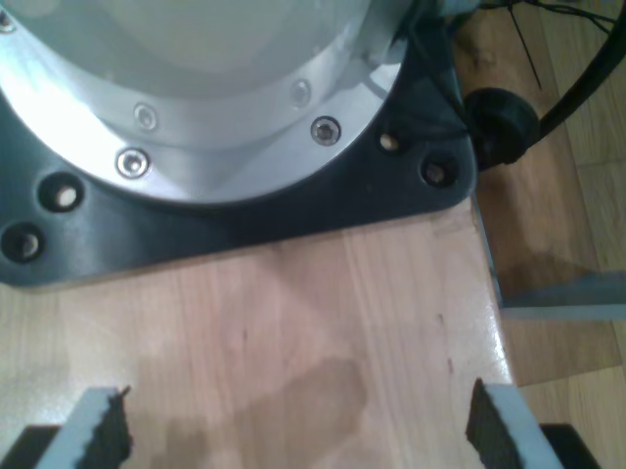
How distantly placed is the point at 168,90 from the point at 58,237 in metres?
0.092

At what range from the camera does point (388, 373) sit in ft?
0.597

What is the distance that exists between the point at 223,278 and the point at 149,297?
2.2cm

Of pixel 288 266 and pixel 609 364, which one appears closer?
pixel 288 266

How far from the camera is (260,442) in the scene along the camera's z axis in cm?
17.5

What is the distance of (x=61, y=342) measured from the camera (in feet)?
0.566

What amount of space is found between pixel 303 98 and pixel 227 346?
0.291 feet

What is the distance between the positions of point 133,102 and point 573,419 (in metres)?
0.944

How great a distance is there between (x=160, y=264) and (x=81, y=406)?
6.7 centimetres

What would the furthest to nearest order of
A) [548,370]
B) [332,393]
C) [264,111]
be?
[548,370] → [332,393] → [264,111]

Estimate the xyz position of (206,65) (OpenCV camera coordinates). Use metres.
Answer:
(-0.016, -0.026, 0.091)

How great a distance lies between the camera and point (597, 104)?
0.988 meters

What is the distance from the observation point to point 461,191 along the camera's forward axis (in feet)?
0.611

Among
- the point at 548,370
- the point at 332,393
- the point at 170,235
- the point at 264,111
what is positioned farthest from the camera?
the point at 548,370

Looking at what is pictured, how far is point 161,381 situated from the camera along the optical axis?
0.174 metres

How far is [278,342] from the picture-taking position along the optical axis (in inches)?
7.06

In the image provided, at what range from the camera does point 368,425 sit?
179 millimetres

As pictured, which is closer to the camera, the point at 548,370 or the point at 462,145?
the point at 462,145

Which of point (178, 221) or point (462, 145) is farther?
point (462, 145)

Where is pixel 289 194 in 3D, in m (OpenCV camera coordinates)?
(-0.007, -0.012, 0.164)

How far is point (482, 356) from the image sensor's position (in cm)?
18.6

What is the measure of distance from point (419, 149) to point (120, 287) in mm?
99

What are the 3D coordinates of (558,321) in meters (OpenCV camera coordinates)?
(0.371, 0.126, 0.915)
